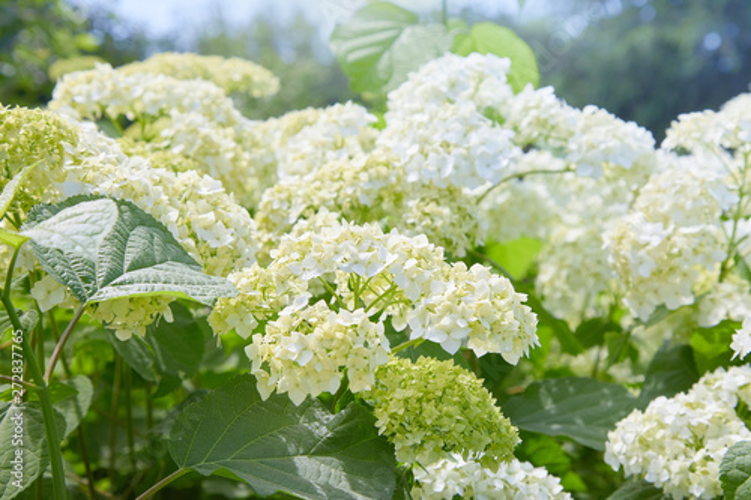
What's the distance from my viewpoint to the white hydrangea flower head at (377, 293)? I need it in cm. Approx. 62.7 cm.
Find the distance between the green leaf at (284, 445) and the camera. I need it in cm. Approx. 60.2 cm.
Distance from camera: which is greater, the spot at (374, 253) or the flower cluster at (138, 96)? The flower cluster at (138, 96).
